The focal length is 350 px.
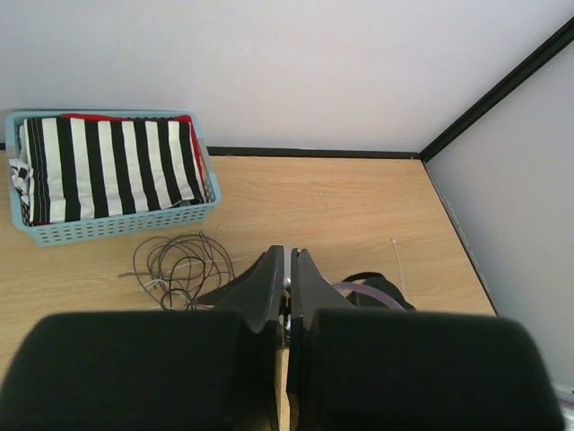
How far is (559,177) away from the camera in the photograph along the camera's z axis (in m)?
0.771

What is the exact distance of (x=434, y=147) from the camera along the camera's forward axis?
103.4cm

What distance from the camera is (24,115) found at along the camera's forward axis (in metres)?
0.536

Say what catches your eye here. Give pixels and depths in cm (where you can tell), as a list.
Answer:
- basket [117, 226]: 55.4 cm
- wires [179, 267]
- thin pale strip [398, 263]: 80.6 cm

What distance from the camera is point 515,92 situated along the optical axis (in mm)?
839

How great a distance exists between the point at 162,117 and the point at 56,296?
1.133 ft

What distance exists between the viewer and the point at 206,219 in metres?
0.672

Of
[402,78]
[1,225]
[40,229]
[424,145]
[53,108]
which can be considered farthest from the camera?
[424,145]

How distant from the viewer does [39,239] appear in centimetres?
51.0

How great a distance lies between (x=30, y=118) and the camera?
1.776 ft

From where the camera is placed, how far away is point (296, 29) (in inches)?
22.39

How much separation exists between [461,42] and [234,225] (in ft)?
1.909

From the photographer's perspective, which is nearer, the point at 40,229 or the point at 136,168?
the point at 40,229

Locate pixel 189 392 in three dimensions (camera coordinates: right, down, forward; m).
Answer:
(-0.008, 0.015, 0.030)

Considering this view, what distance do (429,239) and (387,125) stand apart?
0.308 m

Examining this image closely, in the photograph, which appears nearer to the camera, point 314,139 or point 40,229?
point 40,229

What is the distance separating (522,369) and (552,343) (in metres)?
1.016

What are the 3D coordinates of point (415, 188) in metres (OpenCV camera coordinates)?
(0.348, -0.077, 0.955)
